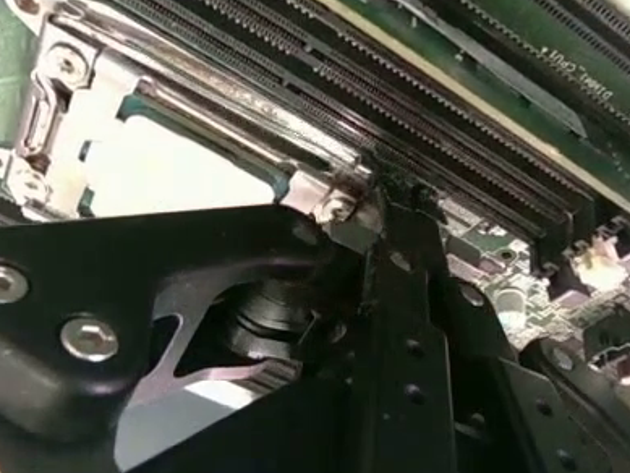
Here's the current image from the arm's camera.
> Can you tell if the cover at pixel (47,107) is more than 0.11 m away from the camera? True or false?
true
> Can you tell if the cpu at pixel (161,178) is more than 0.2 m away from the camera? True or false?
false
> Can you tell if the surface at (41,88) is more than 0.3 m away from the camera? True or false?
false
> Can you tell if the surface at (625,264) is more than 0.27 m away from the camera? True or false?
false
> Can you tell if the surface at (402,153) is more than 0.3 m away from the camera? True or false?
false
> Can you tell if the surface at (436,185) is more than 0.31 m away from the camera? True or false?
false
